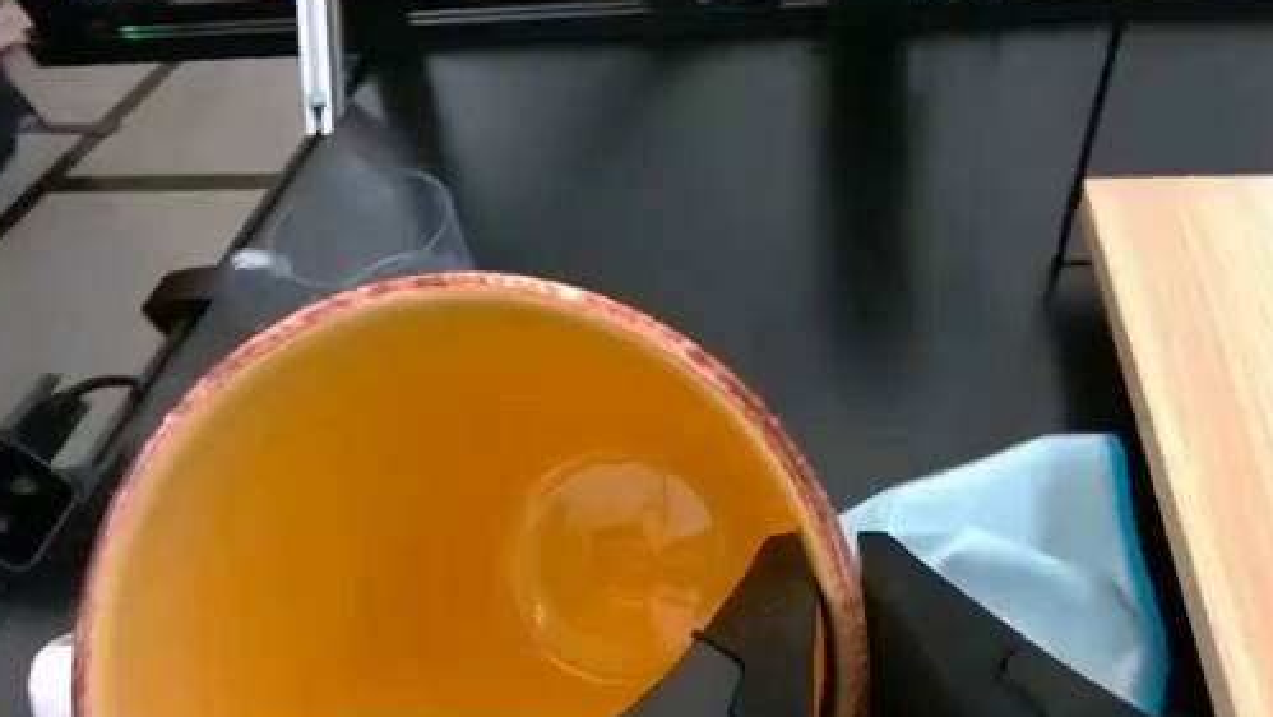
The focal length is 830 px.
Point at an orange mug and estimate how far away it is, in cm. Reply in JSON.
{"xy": [452, 501], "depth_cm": 13.2}
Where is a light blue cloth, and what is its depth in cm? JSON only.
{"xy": [1014, 521], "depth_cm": 29.7}
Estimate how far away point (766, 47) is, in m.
0.56
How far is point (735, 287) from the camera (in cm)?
41.1
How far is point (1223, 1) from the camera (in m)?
0.56
